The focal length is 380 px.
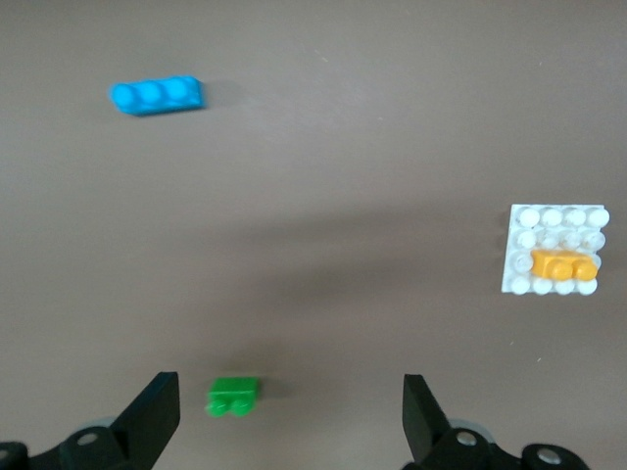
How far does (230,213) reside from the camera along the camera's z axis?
1.688 ft

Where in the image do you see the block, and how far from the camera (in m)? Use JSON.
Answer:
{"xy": [562, 265], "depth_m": 0.484}

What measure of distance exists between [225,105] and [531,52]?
39.2 cm

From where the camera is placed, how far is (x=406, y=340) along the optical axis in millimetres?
561

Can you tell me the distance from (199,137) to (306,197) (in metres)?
0.159

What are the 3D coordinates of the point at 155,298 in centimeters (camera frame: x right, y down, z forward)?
(-23.0, 8.4, 54.0)

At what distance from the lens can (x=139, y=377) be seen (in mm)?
569

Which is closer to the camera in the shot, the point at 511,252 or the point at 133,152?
the point at 133,152

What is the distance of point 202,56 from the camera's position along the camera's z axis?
1.541 ft

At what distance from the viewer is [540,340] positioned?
56.5 cm

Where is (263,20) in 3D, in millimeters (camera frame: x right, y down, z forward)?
(-66, -269, 462)

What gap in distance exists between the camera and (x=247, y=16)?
1.511ft

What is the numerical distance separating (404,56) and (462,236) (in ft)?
0.822

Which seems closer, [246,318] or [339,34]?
[339,34]

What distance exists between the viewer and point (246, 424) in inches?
23.20

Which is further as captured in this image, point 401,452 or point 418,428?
point 401,452

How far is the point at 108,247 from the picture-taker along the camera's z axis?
0.523 meters

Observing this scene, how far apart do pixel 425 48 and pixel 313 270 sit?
322mm
